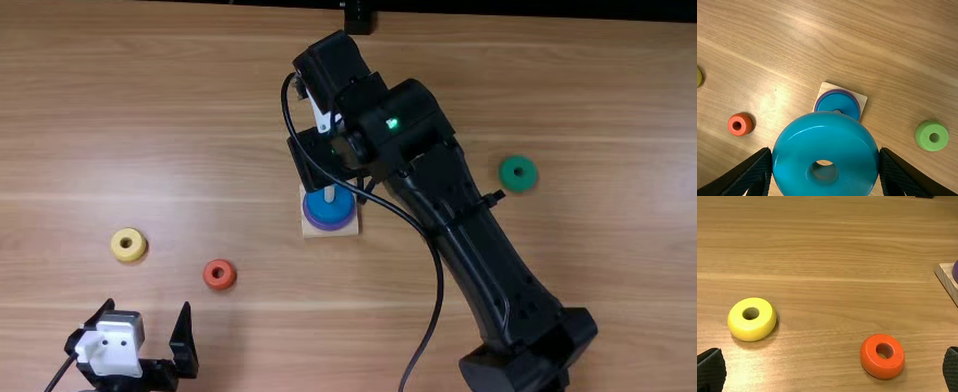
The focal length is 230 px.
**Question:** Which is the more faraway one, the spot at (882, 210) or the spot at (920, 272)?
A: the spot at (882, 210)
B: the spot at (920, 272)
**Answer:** A

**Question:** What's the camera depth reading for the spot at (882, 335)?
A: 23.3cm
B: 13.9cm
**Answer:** A

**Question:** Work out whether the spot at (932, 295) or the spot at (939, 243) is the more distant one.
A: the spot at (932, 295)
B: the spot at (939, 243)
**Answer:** B

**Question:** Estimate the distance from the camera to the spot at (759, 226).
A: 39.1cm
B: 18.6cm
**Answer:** A

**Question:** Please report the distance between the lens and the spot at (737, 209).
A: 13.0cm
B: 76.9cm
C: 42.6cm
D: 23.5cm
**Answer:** C

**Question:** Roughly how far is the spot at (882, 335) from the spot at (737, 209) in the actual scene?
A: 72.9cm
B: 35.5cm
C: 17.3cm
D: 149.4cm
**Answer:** B

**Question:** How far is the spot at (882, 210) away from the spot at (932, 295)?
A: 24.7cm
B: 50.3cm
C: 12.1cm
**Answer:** A

